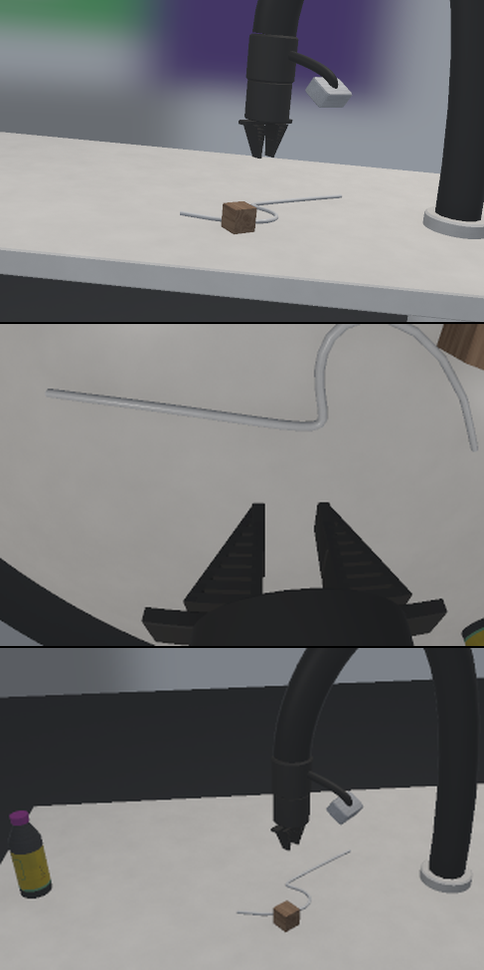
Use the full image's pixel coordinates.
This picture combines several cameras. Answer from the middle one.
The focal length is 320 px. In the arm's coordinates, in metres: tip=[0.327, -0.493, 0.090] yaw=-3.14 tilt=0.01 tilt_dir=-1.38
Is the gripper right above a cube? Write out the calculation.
Cube: pixel (480, 336)
Spot straight below the gripper: (283, 433)
Offset right in the image ≈ 0.093 m
Offset up in the image ≈ 0.075 m
Image right, in the arm's axes = (cos(yaw), sin(yaw)) = (cos(-3.14), sin(-3.14)) = (-1.000, -0.002)
Image up, in the arm's axes = (-sin(yaw), cos(yaw)) = (0.002, -1.000)
Move = offset right × image right + offset up × image up = 0.093 × (-1.000, -0.002) + 0.075 × (0.002, -1.000) = (-0.093, -0.075) m
New position = tip + move = (0.327, -0.493) + (-0.093, -0.075) = (0.234, -0.568) m
Distance to move = √((-0.093)² + (-0.075)²) = 0.119 m
Lined up (within 0.02 m)? 0.119 ≥ 0.02, so no
